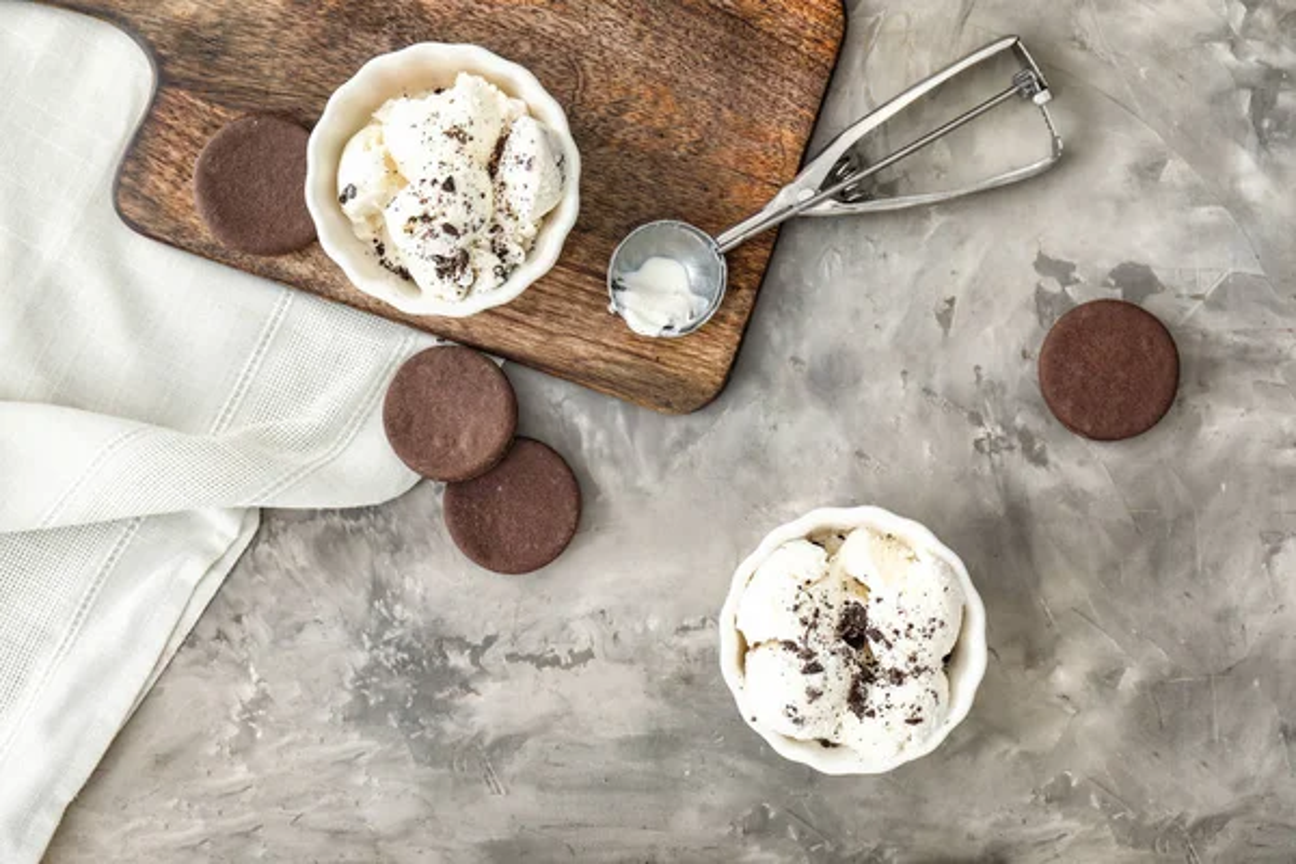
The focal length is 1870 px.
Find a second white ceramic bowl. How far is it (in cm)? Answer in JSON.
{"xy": [359, 115], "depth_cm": 76.5}
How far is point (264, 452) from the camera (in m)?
0.814
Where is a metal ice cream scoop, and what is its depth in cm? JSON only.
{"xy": [819, 193], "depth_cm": 78.9}
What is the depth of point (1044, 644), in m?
0.824
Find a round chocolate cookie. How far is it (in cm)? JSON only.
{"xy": [1109, 370], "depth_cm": 80.4}
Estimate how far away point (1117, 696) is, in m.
0.825
